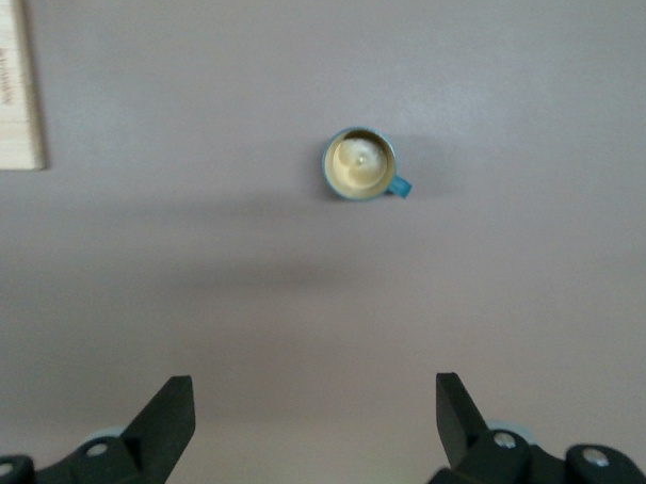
What's the range from the camera to the teal cup, in centimetres? No need to be exact.
54 centimetres
Which way is the teal cup from the fingertips, left or right, and how far, in centimetres? No need to be exact.
right by 3 centimetres
Report the teal cup's offset above or below the gripper's aim line in the gripper's frame. (Unit: centimetres) No need to be exact.
up by 11 centimetres
